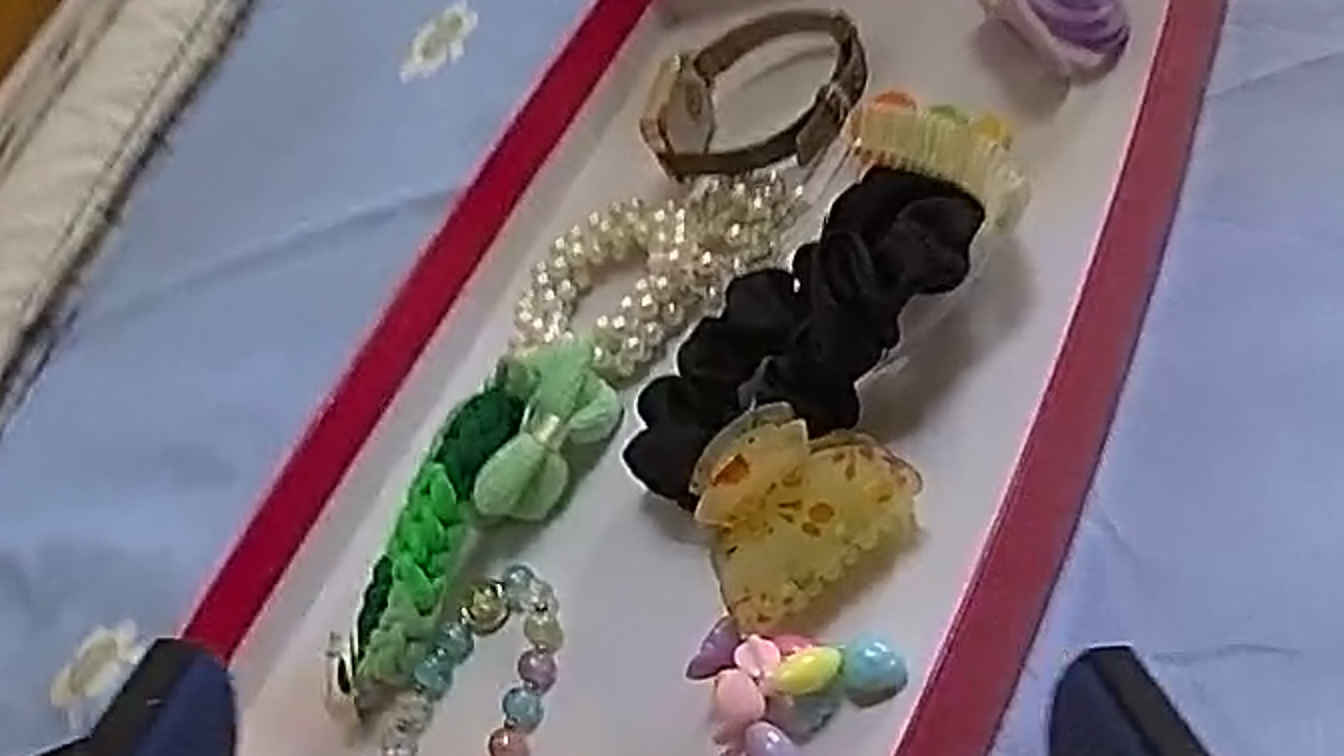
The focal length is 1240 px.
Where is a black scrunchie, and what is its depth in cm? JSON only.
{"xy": [789, 337], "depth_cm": 23.6}
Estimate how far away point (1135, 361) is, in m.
0.211
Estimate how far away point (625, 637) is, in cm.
24.8
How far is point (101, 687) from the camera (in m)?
0.359
